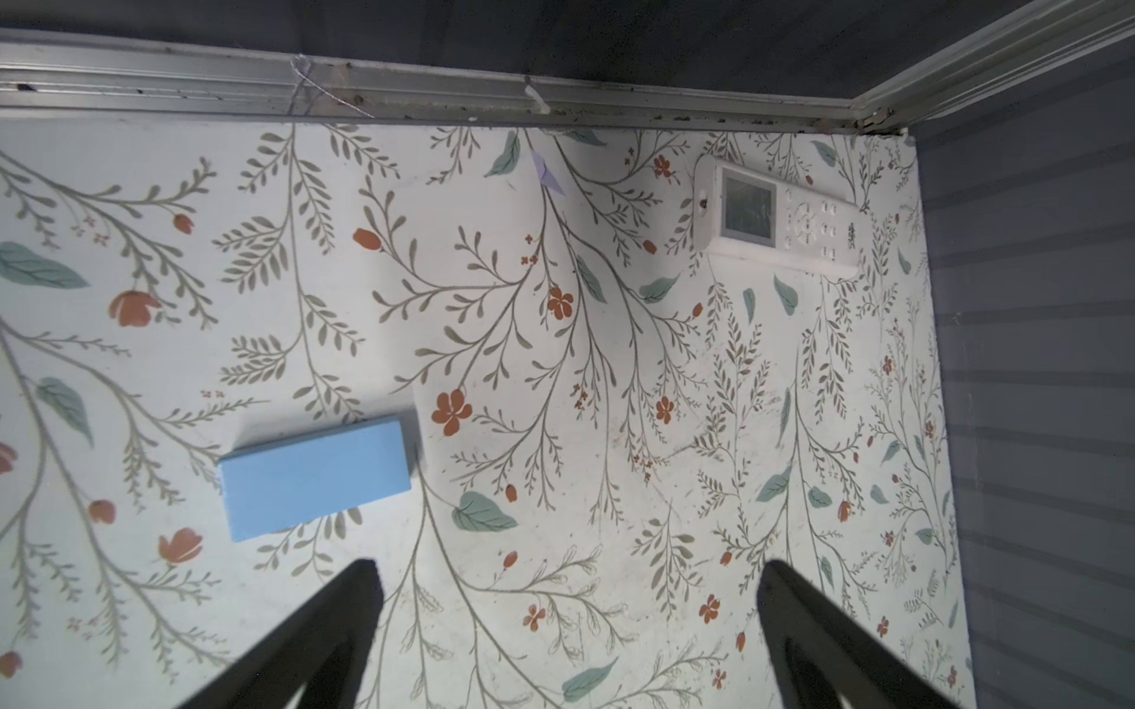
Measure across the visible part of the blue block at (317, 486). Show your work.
Physical size ~ 2.9 cm
Opposite edges: (304, 436), (325, 515)
Size in pixels = sqrt((325 - 304)**2 + (515 - 436)**2) = 82 px
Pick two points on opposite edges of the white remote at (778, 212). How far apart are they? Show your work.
Physical size ~ 5.5 cm
Opposite edges: (762, 261), (788, 183)
Size in pixels = sqrt((788 - 762)**2 + (261 - 183)**2) = 82 px
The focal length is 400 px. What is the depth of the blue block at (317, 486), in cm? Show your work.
Distance = focal length * physical size / size in pixels = 400 * 2.9 / 82 = 14.1 cm
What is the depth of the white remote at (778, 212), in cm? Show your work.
Distance = focal length * physical size / size in pixels = 400 * 5.5 / 82 = 26.8 cm
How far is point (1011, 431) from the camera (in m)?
0.392
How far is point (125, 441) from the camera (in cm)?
13.8
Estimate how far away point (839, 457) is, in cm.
31.8
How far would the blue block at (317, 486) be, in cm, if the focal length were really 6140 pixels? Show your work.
Distance = focal length * physical size / size in pixels = 6140 * 2.9 / 82 = 217.1 cm
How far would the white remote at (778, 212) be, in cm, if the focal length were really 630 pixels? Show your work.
Distance = focal length * physical size / size in pixels = 630 * 5.5 / 82 = 42.3 cm
